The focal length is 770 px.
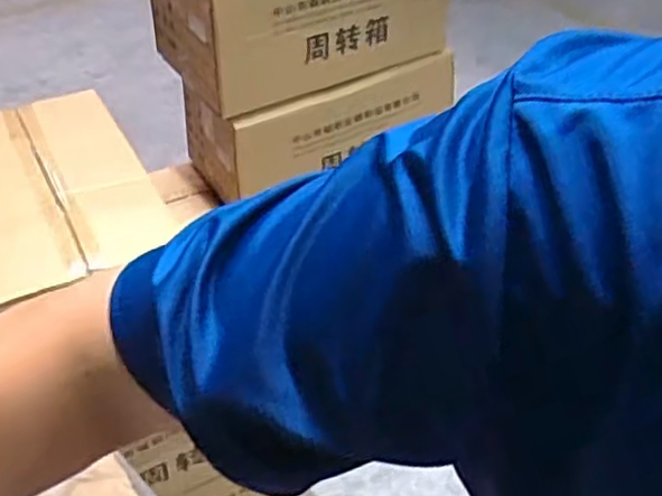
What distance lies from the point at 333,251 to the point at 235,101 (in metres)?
0.884

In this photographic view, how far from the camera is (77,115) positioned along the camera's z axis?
1.166 meters

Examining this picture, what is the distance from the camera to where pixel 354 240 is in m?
0.256

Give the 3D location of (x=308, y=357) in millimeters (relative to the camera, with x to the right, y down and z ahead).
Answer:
(-8, 36, 262)

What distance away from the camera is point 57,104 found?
1.131 m

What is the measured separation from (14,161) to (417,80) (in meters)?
0.644

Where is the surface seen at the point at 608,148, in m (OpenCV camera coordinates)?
(0.075, -0.027, 0.206)

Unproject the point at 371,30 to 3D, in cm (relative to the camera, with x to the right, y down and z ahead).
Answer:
(6.2, -33.4, 115.8)

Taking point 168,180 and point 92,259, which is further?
point 168,180

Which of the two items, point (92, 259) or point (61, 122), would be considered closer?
point (92, 259)

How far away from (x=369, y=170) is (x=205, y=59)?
878mm

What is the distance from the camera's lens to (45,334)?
32.7 cm

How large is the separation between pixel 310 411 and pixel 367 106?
102.6 cm

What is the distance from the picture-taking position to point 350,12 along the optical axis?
111.4 cm

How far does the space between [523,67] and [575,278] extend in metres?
0.066

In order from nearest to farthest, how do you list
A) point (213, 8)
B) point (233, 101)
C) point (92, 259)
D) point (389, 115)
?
point (92, 259), point (213, 8), point (233, 101), point (389, 115)

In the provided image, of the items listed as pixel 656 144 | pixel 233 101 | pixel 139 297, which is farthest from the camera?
pixel 233 101

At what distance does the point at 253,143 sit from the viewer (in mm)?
1160

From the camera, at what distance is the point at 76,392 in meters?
0.322

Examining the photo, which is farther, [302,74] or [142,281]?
[302,74]

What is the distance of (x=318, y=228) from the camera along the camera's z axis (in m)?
0.268

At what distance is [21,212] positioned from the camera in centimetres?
99.3

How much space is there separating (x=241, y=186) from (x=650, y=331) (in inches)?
40.78
